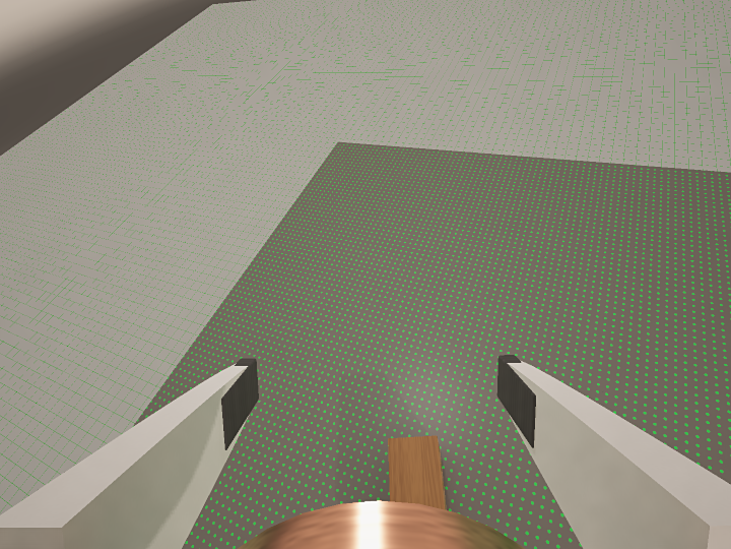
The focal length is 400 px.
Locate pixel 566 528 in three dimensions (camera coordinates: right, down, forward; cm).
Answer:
(18.1, 22.9, 36.1)

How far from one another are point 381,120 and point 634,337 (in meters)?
2.366

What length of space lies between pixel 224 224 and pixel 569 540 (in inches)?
85.47

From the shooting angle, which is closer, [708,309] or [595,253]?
[708,309]

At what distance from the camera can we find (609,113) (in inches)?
84.40

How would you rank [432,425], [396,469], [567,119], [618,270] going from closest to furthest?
[396,469], [432,425], [618,270], [567,119]

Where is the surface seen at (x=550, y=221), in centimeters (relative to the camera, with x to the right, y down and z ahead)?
(27.1, -7.8, 58.4)

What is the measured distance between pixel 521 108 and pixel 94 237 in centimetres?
265.0

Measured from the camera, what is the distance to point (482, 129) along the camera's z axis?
2.284m

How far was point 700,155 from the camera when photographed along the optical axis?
1.831 m

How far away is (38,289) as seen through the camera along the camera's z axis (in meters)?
2.211

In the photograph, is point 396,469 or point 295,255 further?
point 295,255

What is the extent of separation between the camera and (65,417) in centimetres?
165.2

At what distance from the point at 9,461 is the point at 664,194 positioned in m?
2.257

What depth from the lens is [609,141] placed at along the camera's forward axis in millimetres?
2007

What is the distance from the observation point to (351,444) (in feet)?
1.459

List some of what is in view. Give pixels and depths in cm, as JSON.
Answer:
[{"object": "block", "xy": [416, 471], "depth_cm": 37.3}]

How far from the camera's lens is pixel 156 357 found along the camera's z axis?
68.81 inches
